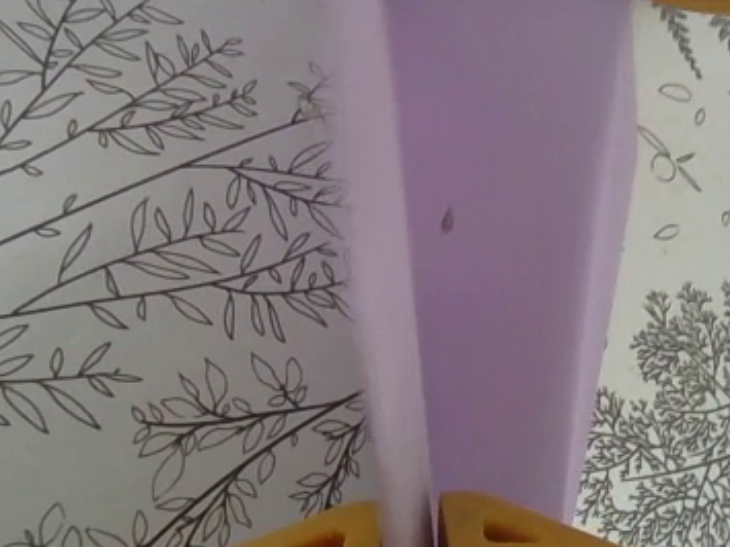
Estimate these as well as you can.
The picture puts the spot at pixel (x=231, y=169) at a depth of 130 mm.
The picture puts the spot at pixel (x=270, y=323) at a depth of 126 mm.
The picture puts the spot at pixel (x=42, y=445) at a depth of 109 mm.
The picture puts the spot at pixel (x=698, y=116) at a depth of 181 mm.
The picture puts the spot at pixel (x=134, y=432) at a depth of 114 mm.
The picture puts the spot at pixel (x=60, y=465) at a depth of 109 mm.
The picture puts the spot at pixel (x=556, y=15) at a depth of 167 mm.
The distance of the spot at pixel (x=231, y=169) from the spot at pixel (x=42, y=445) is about 49 mm.
